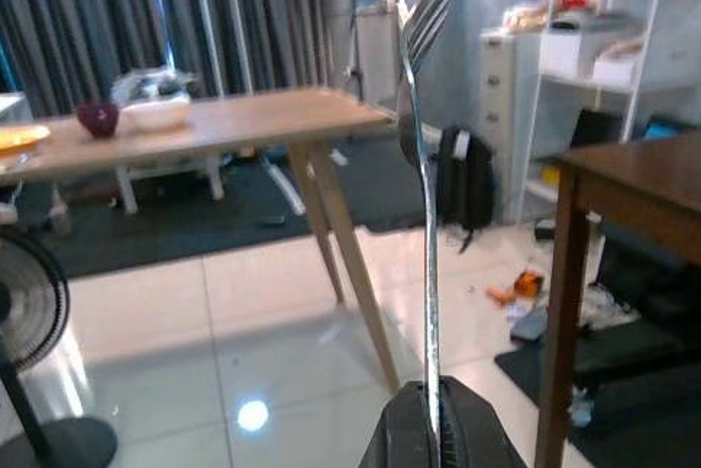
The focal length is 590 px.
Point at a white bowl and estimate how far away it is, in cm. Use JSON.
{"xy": [162, 115], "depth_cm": 118.9}
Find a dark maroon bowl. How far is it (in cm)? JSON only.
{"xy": [97, 118], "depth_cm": 115.3}
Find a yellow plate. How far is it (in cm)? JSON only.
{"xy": [7, 139], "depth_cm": 115.1}
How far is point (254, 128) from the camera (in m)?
1.12
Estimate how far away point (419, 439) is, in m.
0.09
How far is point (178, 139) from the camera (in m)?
1.08
